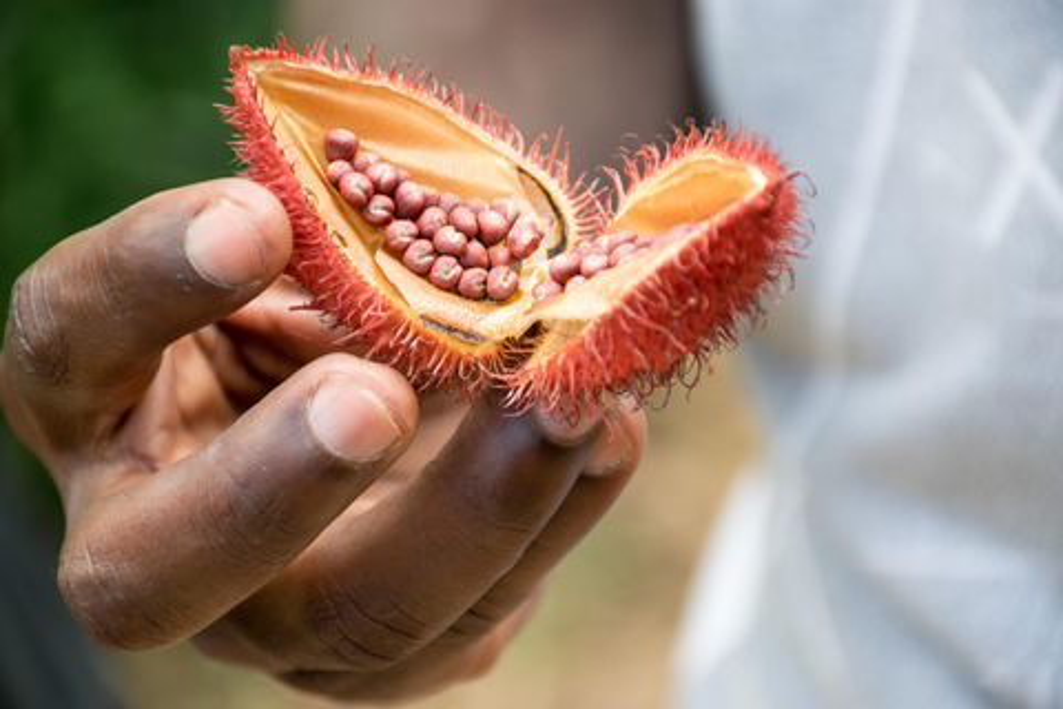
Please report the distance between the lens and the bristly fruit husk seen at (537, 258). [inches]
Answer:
About 8.2in.
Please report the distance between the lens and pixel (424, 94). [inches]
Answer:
About 8.1in.
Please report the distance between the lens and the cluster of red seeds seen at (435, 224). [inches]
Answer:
About 8.1in.
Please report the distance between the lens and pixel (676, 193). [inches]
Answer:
About 7.6in.
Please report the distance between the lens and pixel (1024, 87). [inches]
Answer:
About 8.1in.
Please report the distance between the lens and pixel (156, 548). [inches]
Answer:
About 7.0in.
